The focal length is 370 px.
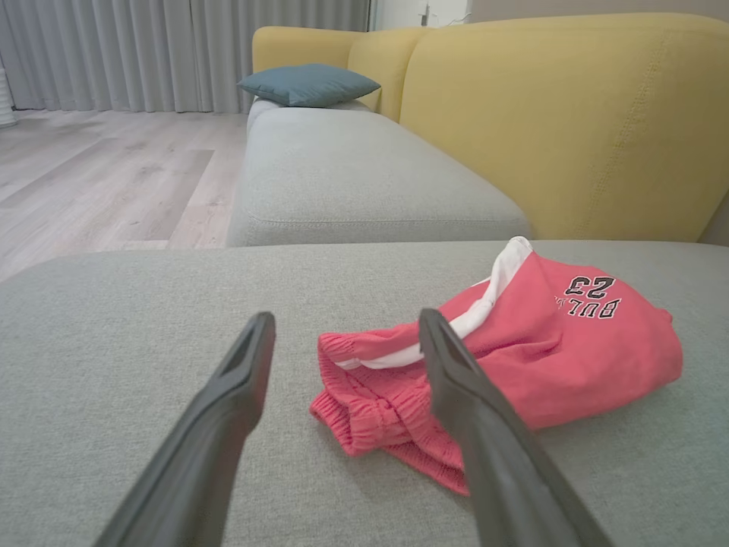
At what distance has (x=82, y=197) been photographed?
1451 millimetres

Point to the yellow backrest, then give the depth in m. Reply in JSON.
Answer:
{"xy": [580, 114], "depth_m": 0.663}

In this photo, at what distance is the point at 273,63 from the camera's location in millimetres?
2539

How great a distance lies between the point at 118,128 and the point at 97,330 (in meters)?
2.946

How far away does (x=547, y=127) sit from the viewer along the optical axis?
0.738 metres

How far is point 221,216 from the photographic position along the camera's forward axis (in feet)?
4.629

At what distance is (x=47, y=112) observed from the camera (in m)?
2.902

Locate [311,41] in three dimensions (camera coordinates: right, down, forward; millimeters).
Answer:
(-355, -1559, 2517)

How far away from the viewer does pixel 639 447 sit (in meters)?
0.232

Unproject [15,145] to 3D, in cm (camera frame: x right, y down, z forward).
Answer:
(-205.0, -75.9, 203.3)

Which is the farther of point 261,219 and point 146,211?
point 146,211

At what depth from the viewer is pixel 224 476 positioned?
6.4 cm

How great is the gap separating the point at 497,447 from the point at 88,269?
44.3 centimetres

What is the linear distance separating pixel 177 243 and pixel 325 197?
77.0 centimetres

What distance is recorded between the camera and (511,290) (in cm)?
31.4

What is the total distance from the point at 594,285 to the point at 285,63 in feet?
8.978

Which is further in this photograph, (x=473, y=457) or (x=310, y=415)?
(x=310, y=415)

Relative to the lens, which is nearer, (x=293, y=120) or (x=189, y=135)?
(x=293, y=120)
